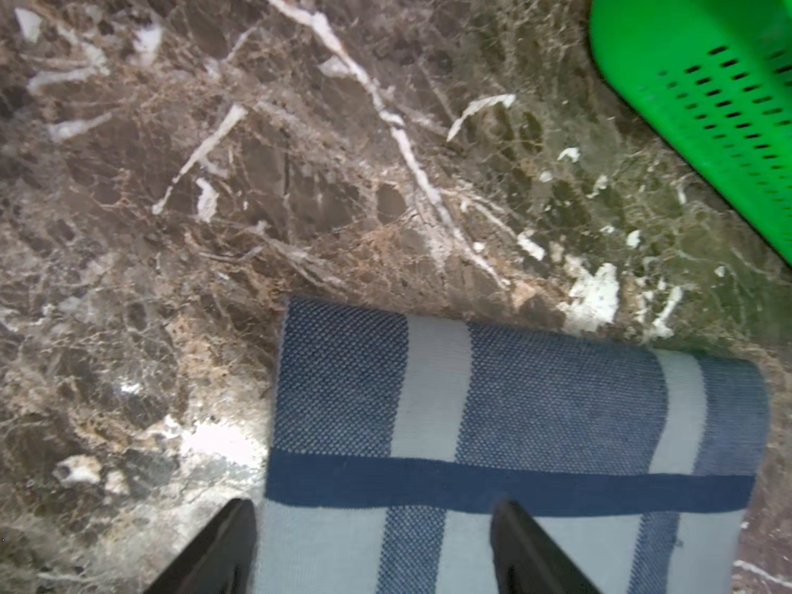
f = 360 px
> How far forward is the green basket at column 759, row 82, measured from the fingertips along where the gripper points in mm? No need to be exact. Digits only.
97
> How big is the sideways gap from the hand to the green basket, and which way in mm? No need to be exact.
right 148
> To point my fingers straight at the green basket, up or down in my image?
up
